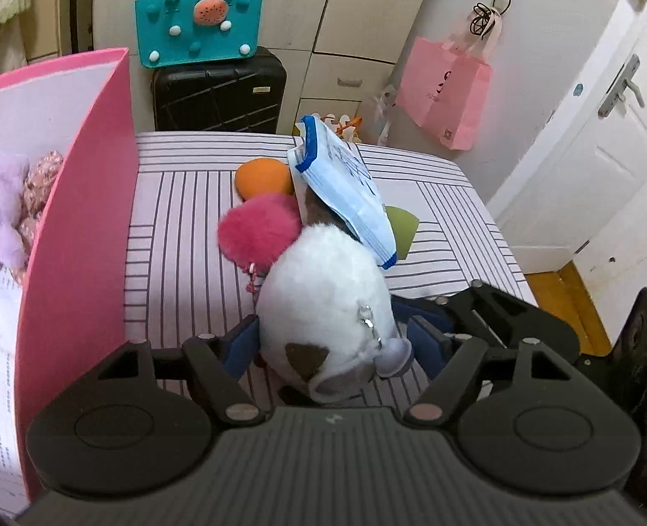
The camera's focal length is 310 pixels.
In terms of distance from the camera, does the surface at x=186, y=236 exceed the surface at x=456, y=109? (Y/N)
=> N
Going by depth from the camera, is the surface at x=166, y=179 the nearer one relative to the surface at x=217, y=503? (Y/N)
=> N
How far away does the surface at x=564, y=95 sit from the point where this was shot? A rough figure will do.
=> Roughly 46 cm
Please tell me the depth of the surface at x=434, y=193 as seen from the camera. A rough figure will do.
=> Roughly 32 cm
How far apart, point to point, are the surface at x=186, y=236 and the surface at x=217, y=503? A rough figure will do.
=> Roughly 20 cm
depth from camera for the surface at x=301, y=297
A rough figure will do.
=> Roughly 14 cm
